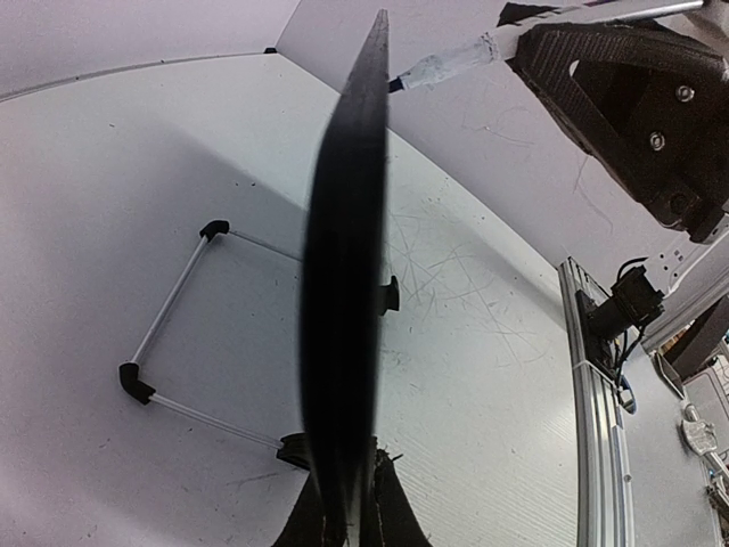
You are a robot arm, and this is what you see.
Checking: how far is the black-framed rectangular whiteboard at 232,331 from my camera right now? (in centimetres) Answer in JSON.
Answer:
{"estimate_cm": 25.3}
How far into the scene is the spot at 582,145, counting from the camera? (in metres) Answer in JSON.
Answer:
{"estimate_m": 0.120}
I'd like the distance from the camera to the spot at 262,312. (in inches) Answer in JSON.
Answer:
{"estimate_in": 10.9}
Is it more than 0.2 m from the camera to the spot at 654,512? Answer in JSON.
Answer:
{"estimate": true}
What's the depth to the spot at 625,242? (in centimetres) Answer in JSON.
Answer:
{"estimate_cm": 65.3}
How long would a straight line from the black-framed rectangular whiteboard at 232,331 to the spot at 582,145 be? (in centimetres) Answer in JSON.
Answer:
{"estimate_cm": 23.0}
